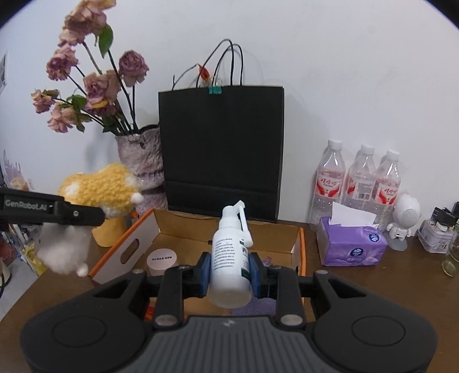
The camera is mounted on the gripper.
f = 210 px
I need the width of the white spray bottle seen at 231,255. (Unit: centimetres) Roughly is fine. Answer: Around 2 cm across.
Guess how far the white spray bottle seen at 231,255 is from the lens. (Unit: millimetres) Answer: 131 mm or so.
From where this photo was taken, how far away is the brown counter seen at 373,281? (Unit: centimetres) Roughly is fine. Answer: That's 34 cm.
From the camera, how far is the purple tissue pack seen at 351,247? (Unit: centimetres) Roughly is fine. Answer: The camera is 35 cm from the purple tissue pack seen at 351,247.
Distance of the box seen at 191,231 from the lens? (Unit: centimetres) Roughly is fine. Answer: The box seen at 191,231 sits about 47 cm away.
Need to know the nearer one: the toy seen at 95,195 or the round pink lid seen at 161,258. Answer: I'd say the toy.
